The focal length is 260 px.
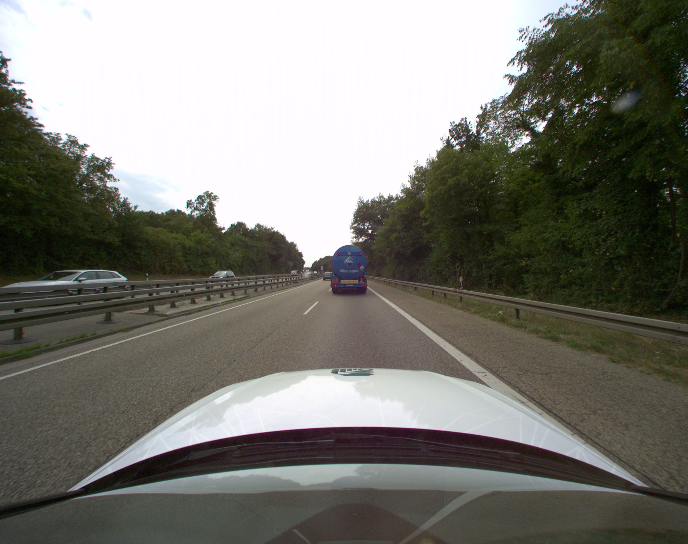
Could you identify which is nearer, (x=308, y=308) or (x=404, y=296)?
(x=308, y=308)

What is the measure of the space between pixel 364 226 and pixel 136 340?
167 ft

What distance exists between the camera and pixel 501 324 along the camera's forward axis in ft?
23.8

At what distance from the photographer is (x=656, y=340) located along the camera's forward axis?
535cm

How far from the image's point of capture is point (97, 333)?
6374 millimetres

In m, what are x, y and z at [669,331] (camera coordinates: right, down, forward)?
(5.00, 0.94, 4.02)

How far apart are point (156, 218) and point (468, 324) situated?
79.0m

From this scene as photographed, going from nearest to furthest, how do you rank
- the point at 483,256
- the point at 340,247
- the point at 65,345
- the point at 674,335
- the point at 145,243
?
the point at 674,335 < the point at 65,345 < the point at 483,256 < the point at 340,247 < the point at 145,243

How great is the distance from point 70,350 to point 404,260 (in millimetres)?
35308

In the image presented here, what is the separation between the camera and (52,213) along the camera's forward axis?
17.6 metres

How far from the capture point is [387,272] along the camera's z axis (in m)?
48.3

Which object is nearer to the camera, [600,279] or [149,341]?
[149,341]

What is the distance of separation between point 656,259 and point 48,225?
31.3m

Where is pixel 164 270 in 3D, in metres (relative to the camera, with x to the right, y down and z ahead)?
(-24.24, 0.02, 33.91)

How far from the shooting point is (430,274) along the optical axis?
82.7ft

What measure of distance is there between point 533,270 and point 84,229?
32.6m

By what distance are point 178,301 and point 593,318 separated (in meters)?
12.6

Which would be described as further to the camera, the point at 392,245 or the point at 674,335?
the point at 392,245

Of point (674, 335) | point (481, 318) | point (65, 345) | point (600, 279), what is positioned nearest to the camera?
point (674, 335)

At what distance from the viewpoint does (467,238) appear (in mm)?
20720

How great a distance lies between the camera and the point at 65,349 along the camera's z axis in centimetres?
520

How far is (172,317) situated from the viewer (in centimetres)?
898

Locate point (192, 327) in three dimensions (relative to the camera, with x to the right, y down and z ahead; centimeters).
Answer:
(-441, 158, 726)
